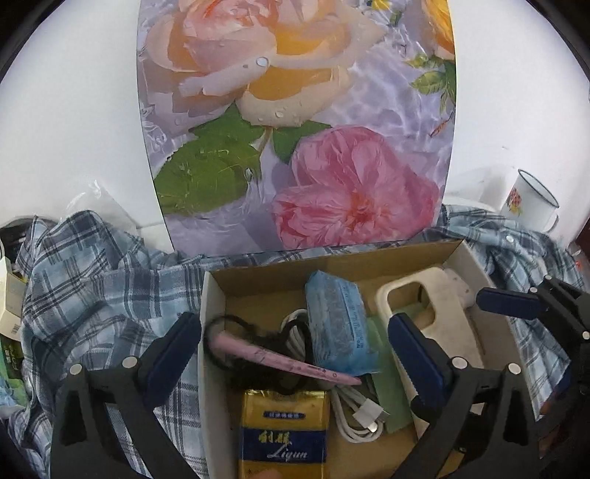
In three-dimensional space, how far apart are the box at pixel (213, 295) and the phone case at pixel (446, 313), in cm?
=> 17.7 centimeters
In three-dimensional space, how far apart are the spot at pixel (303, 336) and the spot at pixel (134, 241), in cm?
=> 21.5 centimeters
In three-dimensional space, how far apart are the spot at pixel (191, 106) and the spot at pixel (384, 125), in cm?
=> 16.3 centimeters
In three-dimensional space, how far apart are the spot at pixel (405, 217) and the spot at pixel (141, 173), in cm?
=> 30.1 centimeters
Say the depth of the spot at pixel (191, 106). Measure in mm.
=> 142 millimeters
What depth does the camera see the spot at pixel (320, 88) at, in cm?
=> 14.5 centimeters
